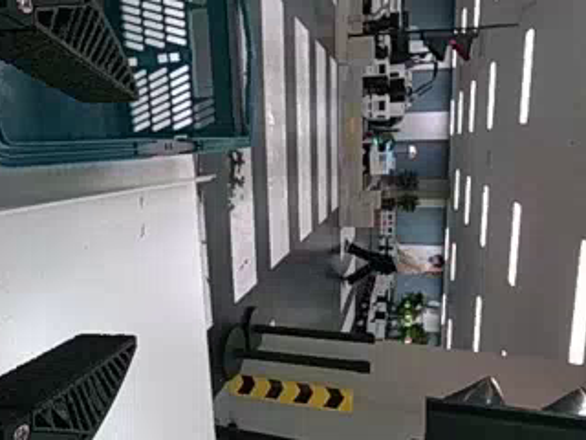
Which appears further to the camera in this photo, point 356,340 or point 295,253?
point 295,253

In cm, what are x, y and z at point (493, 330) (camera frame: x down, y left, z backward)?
(193.7, -350.1, -694.9)

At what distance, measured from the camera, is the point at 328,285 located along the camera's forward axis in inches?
234.00

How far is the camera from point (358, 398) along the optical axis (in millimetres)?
2369

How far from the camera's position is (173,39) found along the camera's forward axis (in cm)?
43.8

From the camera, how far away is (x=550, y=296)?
14.647 ft

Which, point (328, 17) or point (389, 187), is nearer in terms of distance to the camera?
point (328, 17)

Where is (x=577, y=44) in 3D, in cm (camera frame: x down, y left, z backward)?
(-174.1, -282.7, -393.4)

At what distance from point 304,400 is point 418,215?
36.963 ft

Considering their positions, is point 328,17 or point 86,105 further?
point 328,17

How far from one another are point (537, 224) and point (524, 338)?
1541mm

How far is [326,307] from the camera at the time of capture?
5899 mm

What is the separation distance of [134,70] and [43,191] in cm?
17.6

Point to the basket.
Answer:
(110, 153)

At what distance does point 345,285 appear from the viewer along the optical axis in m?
7.657

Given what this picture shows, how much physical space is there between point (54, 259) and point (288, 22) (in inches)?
146.14

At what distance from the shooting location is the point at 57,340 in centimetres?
37.7

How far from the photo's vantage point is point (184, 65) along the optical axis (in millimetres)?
430
